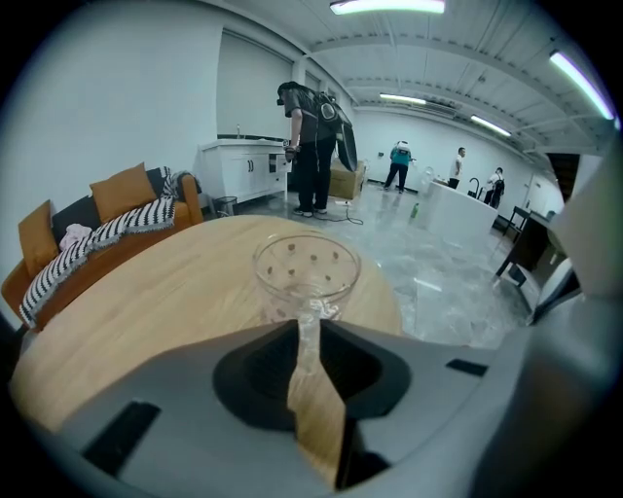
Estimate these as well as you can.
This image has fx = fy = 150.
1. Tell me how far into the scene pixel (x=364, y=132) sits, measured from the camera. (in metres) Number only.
4.033
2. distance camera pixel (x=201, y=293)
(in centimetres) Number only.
17.3
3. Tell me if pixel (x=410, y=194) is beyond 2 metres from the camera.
Yep
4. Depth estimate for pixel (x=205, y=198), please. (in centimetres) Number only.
148.2
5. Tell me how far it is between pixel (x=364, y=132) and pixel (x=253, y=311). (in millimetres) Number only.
5910
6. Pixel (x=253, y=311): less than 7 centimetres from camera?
Nope
